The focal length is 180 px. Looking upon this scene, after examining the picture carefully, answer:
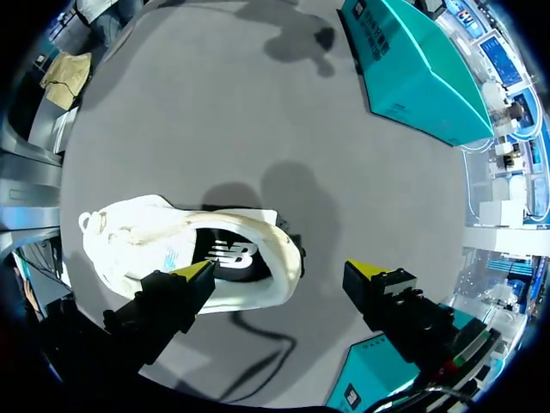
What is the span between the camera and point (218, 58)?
0.22 m

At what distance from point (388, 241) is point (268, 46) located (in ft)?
1.25

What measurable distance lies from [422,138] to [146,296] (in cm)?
43.7

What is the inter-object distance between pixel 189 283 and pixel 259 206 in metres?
0.15

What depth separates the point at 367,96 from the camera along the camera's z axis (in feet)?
0.83

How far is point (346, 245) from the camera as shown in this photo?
23.5cm

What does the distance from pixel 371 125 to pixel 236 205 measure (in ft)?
0.79

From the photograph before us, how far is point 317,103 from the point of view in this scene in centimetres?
23.9

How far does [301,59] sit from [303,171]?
0.652 ft

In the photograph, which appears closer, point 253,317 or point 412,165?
point 253,317

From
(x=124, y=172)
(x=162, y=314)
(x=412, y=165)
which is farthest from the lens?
(x=412, y=165)

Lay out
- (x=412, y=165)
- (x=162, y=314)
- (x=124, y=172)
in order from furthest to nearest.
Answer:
(x=412, y=165)
(x=124, y=172)
(x=162, y=314)

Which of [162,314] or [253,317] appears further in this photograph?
[253,317]

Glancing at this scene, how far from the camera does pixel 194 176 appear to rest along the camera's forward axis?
0.21m

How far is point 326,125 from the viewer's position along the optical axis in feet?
0.79

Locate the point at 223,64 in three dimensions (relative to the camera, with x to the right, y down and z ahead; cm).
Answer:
(-8.9, -21.3, 22.2)

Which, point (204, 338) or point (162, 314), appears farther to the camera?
point (204, 338)

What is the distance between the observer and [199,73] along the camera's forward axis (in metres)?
0.22

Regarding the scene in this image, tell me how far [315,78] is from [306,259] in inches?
10.67

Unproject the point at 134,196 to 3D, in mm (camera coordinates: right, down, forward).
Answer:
(-203, -3, 198)

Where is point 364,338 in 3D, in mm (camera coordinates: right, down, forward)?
(158, 258, 234)

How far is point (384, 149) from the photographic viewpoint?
25.2 centimetres

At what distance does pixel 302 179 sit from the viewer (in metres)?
0.23
